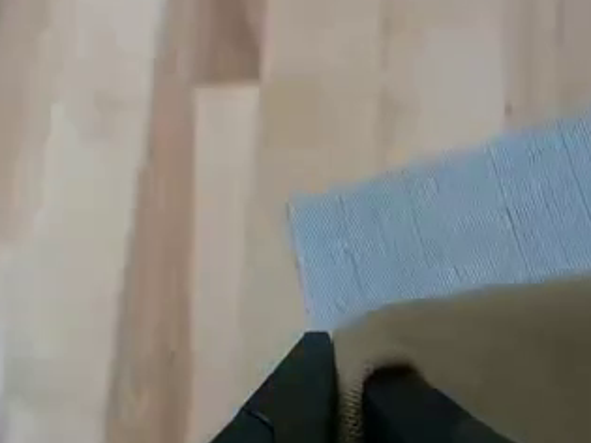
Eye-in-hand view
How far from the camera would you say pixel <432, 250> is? 210 millimetres
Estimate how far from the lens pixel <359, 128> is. 229 millimetres
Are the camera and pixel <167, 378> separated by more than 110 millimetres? yes
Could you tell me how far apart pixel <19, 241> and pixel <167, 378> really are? 87 millimetres
